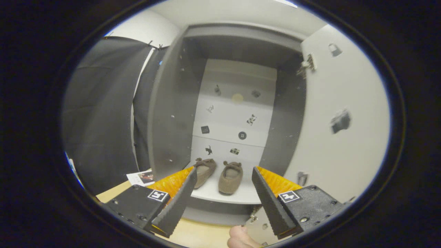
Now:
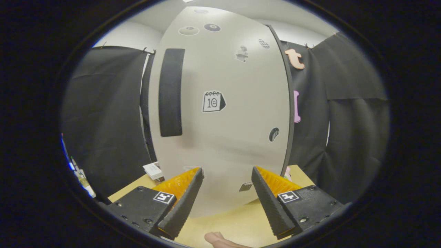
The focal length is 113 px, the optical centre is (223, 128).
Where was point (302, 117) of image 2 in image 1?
hidden
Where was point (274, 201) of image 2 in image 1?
on the gripper
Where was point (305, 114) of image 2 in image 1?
hidden
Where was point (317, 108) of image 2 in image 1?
hidden
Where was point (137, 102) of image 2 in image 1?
[131, 101]
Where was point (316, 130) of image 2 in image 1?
hidden
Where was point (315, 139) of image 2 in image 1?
hidden
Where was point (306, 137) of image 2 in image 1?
hidden
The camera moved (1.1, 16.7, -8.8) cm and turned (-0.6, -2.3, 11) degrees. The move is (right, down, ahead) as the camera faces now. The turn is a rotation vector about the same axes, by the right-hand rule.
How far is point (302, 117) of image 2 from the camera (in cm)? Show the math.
Match in image 1: hidden, so can't triangulate
Depth ≈ 78.9 cm
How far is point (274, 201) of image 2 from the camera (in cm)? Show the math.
Match in image 1: it moves with the camera, so can't triangulate
Depth ≈ 7.1 cm
